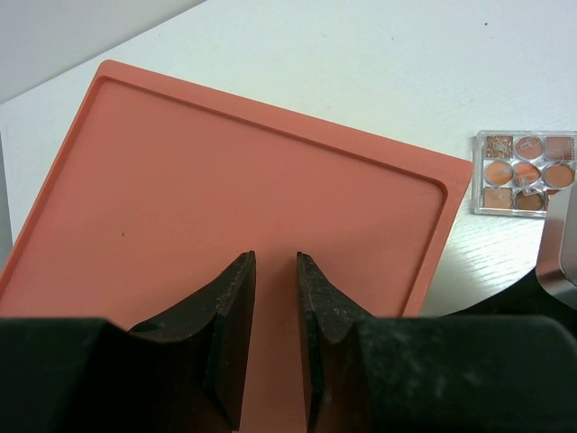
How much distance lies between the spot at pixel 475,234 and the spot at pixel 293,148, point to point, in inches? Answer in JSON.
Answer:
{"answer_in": 7}
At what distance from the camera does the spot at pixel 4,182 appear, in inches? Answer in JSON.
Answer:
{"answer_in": 15}
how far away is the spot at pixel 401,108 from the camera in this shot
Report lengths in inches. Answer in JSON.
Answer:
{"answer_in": 12}
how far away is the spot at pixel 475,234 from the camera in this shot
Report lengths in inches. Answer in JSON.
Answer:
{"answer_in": 11}
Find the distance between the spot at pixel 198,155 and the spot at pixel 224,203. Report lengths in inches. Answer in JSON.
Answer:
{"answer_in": 1}
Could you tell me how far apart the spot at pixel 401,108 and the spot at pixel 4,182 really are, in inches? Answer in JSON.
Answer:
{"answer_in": 17}
